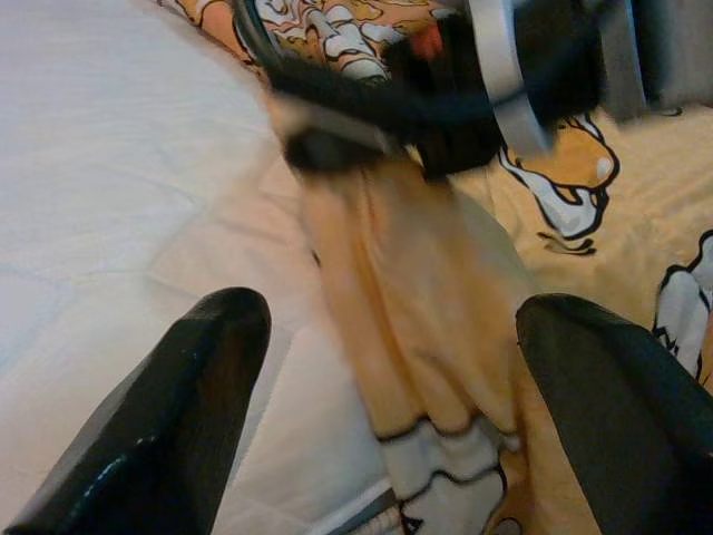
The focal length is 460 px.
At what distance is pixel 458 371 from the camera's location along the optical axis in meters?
0.211

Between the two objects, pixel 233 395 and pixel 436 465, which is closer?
pixel 233 395

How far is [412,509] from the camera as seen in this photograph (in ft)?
0.734

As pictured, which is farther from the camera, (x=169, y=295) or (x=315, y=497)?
(x=169, y=295)

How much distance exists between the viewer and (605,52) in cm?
13.7

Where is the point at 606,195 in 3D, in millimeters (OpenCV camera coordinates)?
(234, -74, 430)

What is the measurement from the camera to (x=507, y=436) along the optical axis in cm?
21.8

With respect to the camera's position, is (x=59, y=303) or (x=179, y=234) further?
(x=179, y=234)

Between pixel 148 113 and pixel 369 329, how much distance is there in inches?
12.75

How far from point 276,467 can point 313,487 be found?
0.021 m

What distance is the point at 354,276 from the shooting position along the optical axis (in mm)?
226

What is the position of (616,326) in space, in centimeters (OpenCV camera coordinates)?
(4.3, 0.9, 7.6)

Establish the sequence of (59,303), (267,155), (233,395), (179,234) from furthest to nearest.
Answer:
1. (267,155)
2. (179,234)
3. (59,303)
4. (233,395)

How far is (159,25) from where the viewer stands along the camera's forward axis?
57.3 cm

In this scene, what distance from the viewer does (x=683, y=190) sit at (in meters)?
0.479

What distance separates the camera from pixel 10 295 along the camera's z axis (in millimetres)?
246

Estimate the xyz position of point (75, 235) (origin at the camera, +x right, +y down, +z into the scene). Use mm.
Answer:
(-185, -24, 286)

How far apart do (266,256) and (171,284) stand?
61 millimetres

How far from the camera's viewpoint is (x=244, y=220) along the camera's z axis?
1.041ft

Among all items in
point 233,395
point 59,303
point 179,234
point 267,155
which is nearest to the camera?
point 233,395

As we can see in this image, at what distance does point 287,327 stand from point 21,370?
5.24 inches

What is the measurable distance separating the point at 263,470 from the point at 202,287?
113 mm

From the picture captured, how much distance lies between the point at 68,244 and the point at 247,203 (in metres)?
0.117
